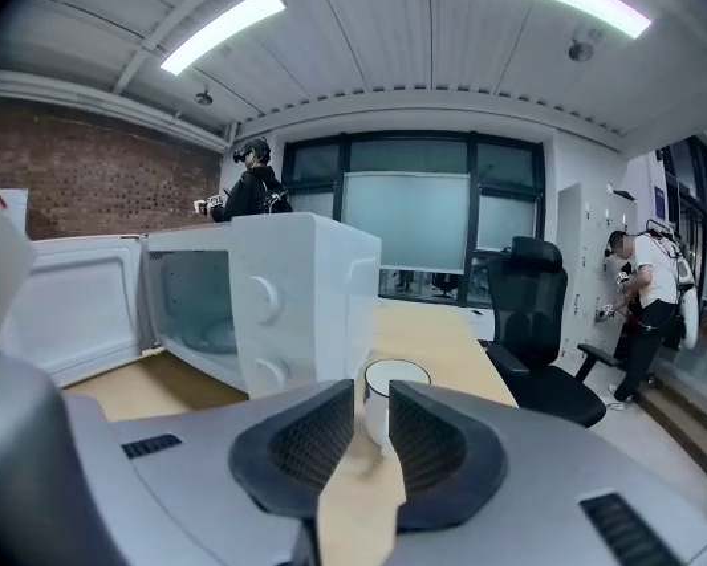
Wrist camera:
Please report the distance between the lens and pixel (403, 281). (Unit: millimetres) 2615 millimetres
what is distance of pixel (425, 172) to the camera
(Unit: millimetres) 2278 millimetres
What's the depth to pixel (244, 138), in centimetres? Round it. 260 centimetres
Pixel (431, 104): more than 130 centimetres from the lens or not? yep
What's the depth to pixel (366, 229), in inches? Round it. 103 inches
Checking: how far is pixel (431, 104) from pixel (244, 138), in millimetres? 2745 millimetres
